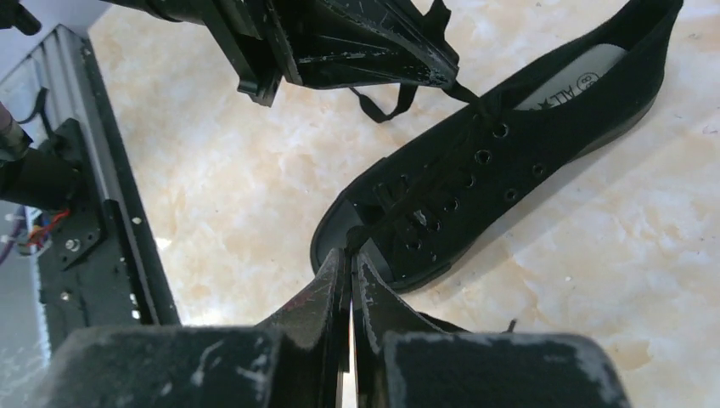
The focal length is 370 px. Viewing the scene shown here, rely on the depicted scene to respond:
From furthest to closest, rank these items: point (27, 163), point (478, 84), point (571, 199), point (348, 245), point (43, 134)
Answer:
point (43, 134)
point (27, 163)
point (478, 84)
point (571, 199)
point (348, 245)

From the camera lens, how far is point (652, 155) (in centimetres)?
22.5

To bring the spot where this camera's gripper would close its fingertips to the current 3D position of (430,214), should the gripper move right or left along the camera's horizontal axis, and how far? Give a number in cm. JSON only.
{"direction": "right", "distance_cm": 4.6}

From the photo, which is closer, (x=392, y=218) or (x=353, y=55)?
(x=353, y=55)

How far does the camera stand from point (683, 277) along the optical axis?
0.671 feet

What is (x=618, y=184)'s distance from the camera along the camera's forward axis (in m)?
0.228

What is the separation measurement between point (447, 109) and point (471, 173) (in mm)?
91

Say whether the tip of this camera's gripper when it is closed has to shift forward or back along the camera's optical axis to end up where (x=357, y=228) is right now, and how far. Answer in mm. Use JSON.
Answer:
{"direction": "forward", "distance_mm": 85}

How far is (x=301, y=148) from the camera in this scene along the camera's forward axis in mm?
329

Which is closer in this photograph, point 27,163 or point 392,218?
point 392,218

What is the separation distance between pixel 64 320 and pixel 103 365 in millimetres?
458

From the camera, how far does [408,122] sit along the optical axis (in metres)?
0.295

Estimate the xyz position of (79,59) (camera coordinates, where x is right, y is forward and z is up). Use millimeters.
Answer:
(-412, 532, 215)

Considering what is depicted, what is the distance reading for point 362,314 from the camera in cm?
8.4

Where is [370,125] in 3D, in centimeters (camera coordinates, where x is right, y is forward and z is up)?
(0.9, 30.8, 6.8)

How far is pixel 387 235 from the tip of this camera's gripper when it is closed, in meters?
0.082

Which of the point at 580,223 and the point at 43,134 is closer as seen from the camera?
the point at 580,223

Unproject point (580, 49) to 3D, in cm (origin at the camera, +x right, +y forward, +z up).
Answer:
(12.5, 20.7, 8.9)

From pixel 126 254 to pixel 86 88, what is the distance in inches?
11.01

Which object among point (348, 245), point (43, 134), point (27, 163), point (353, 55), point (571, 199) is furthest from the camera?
point (43, 134)

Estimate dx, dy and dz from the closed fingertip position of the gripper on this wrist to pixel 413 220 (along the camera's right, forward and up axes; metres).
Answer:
(0.037, 0.075, 0.012)

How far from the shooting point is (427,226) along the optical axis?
221 millimetres

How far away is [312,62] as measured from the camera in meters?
0.182

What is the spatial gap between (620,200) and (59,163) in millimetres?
537

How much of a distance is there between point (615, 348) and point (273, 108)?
0.324 meters

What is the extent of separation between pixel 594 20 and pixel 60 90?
2.121 ft

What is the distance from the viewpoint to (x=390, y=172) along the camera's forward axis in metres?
0.248
